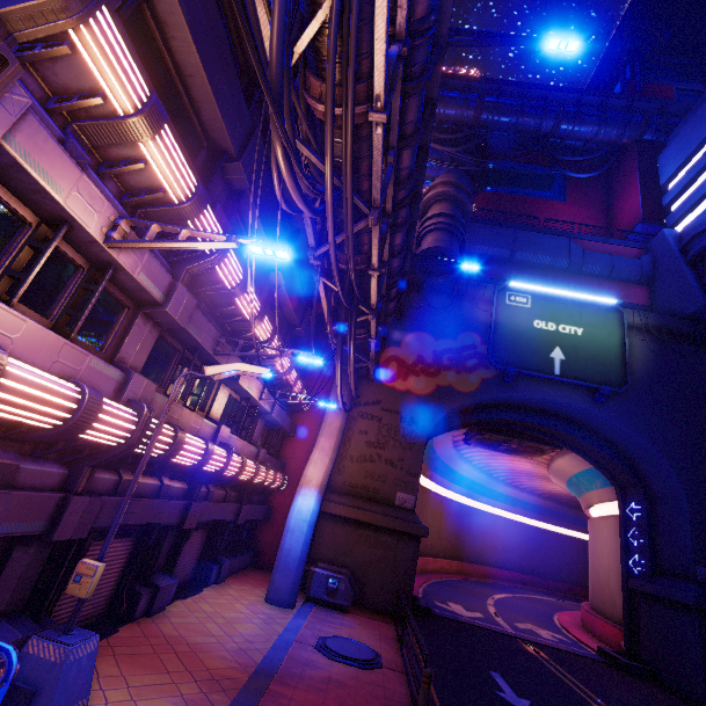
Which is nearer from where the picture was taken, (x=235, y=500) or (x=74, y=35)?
(x=74, y=35)

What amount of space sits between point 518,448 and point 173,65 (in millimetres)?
30310

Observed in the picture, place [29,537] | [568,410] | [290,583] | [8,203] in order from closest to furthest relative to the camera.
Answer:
[8,203]
[29,537]
[290,583]
[568,410]

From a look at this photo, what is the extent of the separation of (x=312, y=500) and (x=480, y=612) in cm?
1656

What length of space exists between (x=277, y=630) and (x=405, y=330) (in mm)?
15900

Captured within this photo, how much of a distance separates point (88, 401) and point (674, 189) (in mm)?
43157

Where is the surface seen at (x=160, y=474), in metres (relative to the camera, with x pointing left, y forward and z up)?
(5.14, 10.09, -3.26)

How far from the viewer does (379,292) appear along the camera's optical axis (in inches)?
554

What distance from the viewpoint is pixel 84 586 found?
6297 mm

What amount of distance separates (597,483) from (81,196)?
32.0 meters

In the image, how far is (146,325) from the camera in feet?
28.3

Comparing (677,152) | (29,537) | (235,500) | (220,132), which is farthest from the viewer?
(677,152)

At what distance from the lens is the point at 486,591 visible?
34508 millimetres

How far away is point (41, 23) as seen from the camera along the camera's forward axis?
463 centimetres

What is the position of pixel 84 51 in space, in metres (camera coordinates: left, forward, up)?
(3.68, 5.10, 4.14)

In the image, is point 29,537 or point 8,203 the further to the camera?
point 29,537

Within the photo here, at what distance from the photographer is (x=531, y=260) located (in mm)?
26529

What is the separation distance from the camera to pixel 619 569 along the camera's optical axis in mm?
23362

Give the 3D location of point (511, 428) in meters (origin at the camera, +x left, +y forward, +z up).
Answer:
(-10.71, 24.82, -5.05)

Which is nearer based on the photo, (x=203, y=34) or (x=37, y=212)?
(x=37, y=212)

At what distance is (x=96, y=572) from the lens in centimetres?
638

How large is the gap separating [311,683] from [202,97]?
14036 millimetres

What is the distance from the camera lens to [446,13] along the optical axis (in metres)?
8.78
